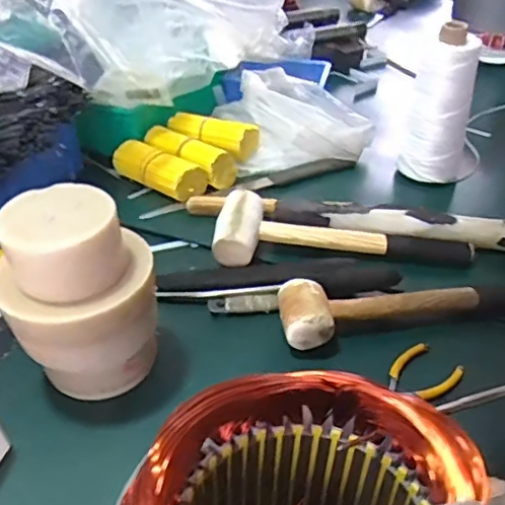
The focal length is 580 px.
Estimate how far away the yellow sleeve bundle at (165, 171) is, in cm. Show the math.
Edges: (114, 151), (205, 191)
Physical span ≈ 11.6 cm
Span in the image = √((205 − 114)² + (191 − 151)²) = 99 px
Distance = focal length × physical span ÷ span in the image = 580 × 11.6 ÷ 99 = 68.0 cm
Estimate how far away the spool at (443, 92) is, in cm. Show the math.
Edges: (450, 19), (429, 185)
Physical span ≈ 19.6 cm
Span in the image = √((450 − 429)² + (185 − 19)²) = 167 px
Distance = focal length × physical span ÷ span in the image = 580 × 19.6 ÷ 167 = 68.1 cm
